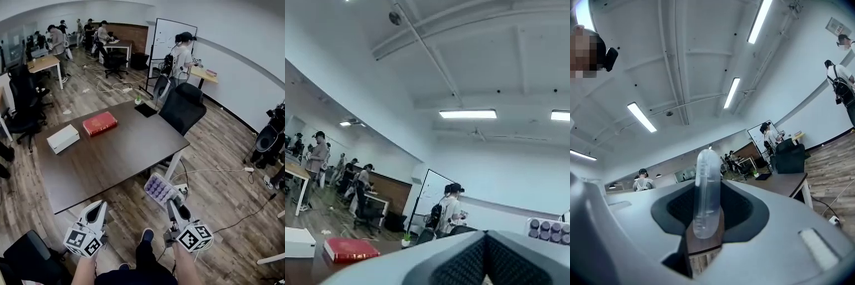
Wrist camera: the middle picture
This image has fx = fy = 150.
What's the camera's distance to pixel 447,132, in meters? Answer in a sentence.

The estimated depth of pixel 447,132 from the camera is 4.505 meters.

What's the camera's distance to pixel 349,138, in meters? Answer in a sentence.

The depth of pixel 349,138 is 7.867 meters.

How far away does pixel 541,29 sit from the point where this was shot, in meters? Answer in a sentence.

From the viewpoint of this photo, pixel 541,29 is 1.397 meters away.

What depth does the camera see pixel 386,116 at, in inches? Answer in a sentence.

The depth of pixel 386,116 is 147.9 inches.

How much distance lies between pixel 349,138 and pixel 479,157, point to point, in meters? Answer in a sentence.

The estimated distance from pixel 479,157 to pixel 349,138 is 6.755 meters.

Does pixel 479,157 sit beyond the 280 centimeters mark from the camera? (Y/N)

Y

